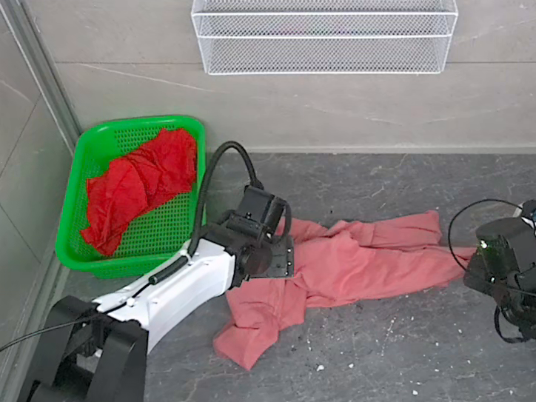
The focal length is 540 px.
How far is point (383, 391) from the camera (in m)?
0.887
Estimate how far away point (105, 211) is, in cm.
103.4
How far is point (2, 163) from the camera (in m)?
0.971
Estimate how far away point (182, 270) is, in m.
0.587
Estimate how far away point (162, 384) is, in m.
0.898
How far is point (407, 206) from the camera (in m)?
1.134
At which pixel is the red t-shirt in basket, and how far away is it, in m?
(169, 162), 1.147 m
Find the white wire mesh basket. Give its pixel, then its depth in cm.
(240, 31), 89.8 cm
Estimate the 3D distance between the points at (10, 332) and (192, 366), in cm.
37.4
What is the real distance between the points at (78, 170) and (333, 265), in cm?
55.8
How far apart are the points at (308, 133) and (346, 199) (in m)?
0.188
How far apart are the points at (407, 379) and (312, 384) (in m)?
0.160
